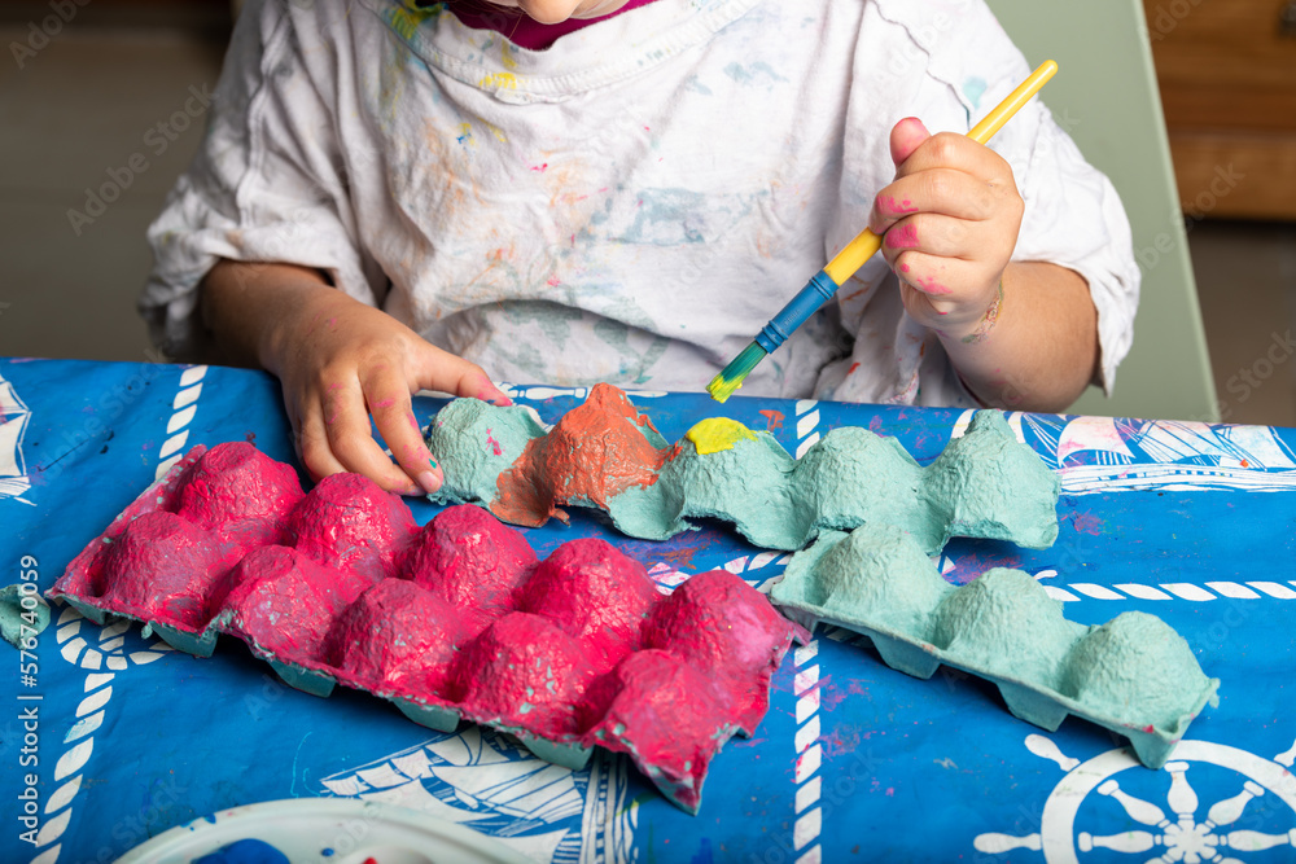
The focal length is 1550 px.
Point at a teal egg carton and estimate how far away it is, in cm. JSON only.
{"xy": [739, 478], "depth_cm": 52.7}
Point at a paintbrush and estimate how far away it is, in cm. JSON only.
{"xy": [852, 257], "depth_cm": 54.6}
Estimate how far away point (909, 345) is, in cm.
63.1
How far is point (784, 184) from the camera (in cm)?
64.1
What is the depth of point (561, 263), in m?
0.652
